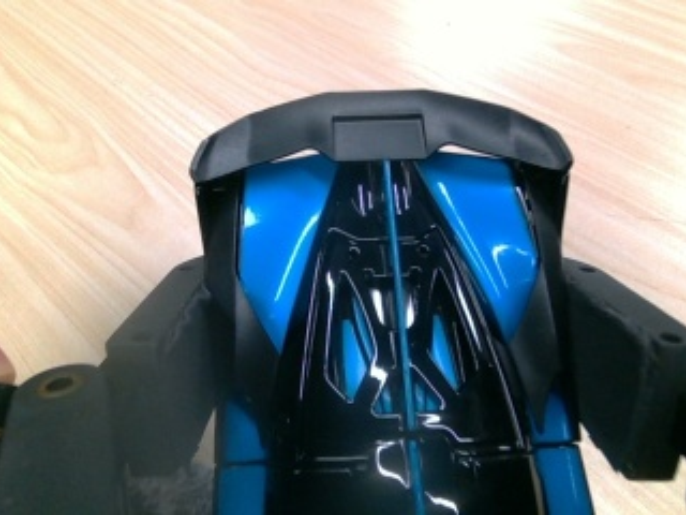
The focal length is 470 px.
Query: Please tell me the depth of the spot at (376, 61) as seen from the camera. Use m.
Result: 0.285 m
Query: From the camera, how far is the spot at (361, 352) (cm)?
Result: 7.6 cm
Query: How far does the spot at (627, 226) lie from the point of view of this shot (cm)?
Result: 22.0 cm
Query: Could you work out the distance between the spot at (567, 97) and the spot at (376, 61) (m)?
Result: 0.112 m
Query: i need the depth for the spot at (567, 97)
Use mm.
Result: 261 mm
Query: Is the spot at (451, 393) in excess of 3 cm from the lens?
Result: yes
